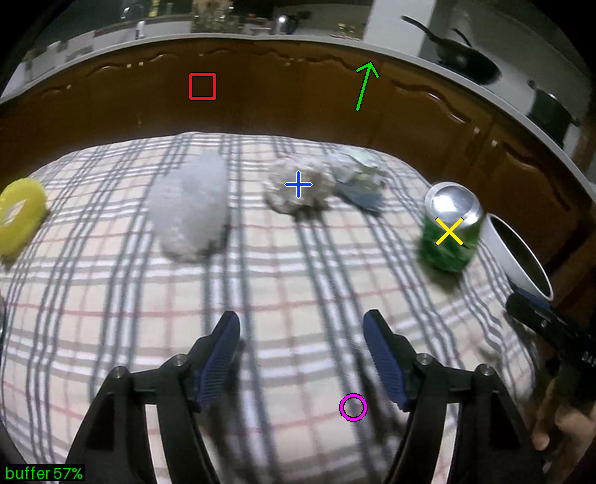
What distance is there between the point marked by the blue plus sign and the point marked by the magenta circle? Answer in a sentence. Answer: As the crow flies, the point marked by the blue plus sign to the point marked by the magenta circle is 18.7cm.
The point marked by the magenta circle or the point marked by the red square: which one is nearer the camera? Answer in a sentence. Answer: Of the point marked by the magenta circle and the point marked by the red square, the shallower in depth is the point marked by the magenta circle.
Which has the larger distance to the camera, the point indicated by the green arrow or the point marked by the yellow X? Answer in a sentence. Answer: Between the point marked by the yellow X and the point indicated by the green arrow, the one that lies farther from the camera is the point indicated by the green arrow.
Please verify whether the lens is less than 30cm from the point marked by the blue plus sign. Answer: Yes.
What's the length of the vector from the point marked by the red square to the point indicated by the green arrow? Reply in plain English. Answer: Straight-line distance, the point marked by the red square to the point indicated by the green arrow: 82.8cm.
